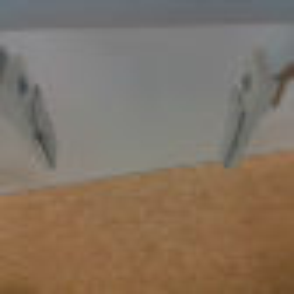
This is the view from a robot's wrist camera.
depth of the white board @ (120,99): 44.8 cm
